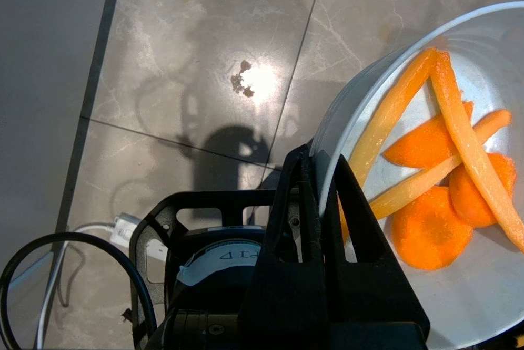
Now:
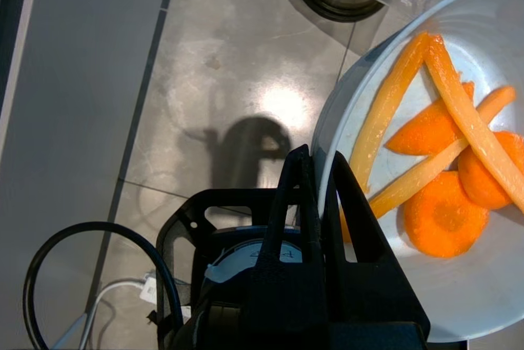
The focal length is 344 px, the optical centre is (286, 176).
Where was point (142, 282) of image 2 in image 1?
[112, 225]
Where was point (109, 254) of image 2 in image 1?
[76, 198]
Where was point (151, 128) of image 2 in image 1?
[118, 63]
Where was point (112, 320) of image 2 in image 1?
[82, 266]
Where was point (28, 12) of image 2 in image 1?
out of view
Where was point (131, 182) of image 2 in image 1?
[98, 120]
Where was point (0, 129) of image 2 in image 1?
out of view
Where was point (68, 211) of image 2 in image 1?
[27, 123]
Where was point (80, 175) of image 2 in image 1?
[39, 86]
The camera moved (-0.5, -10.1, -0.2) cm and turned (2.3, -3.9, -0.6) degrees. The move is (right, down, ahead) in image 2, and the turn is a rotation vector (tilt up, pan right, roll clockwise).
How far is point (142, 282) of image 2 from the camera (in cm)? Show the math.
Same point in image 1: (112, 225)
Lens distortion: small
Without the rotation = (112, 225) rotated by (-2.3, 3.9, 0.6) degrees = (139, 236)
Parallax in y = 236 - 282 = -46 px
Pixels from centre = 236 - 176 = 60 px
Depth = (focal length * move down - pixels from centre * move ahead) / parallax = (344 * (-10.1) - 60 * (-0.2)) / (-46) = (-3474.4 - (-12)) / (-46) = -3462.4 / (-46) = 75.3 cm
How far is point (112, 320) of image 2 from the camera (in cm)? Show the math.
Same point in image 1: (82, 266)
Lens distortion: small
Without the rotation = (82, 266) rotated by (-2.3, 3.9, 0.6) degrees = (109, 275)
Parallax in y = 275 - 320 = -45 px
Pixels from centre = 275 - 176 = 99 px
Depth = (focal length * move down - pixels from centre * move ahead) / parallax = (344 * (-10.1) - 99 * (-0.2)) / (-45) = (-3474.4 - (-19.8)) / (-45) = -3454.6 / (-45) = 76.8 cm
